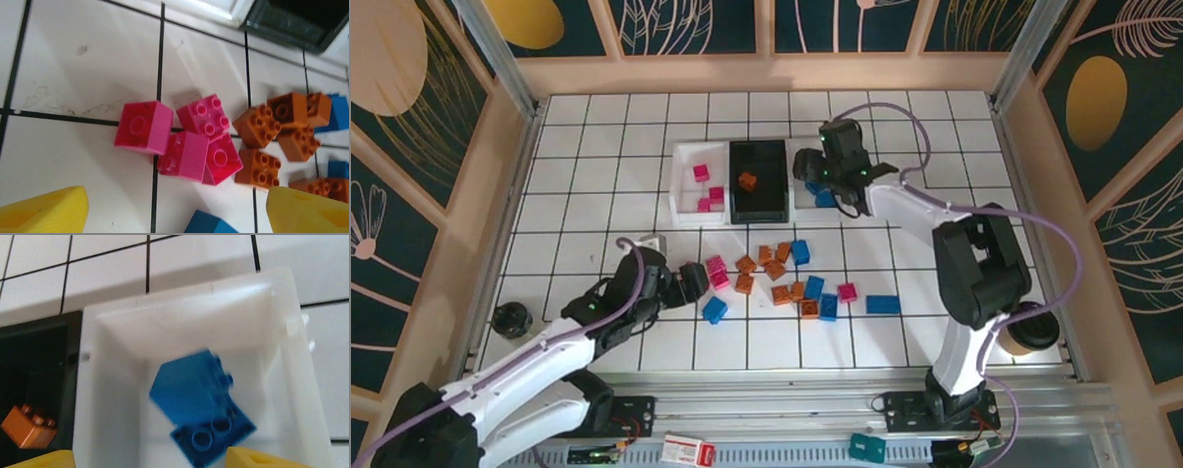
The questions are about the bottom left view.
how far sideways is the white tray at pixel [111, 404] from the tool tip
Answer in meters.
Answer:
0.022 meters left to line up with the white tray at pixel [111, 404].
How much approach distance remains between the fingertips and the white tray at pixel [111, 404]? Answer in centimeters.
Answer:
7.0 centimeters from the fingertips.
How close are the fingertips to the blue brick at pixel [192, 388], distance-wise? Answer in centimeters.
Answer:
Looks like 7.5 centimeters.
